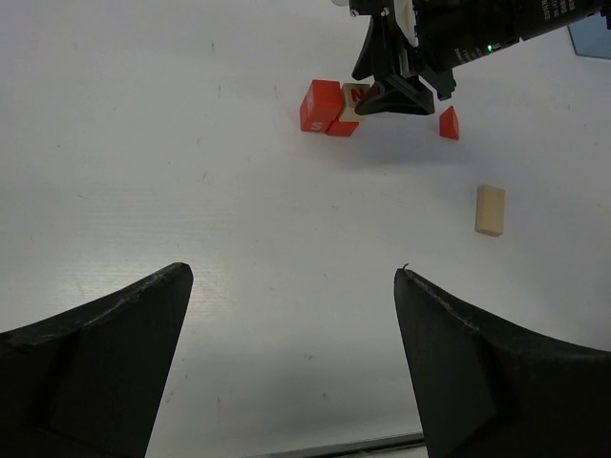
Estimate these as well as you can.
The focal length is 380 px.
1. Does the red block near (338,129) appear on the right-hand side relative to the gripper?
Yes
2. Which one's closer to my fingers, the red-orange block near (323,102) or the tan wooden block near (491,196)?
The red-orange block
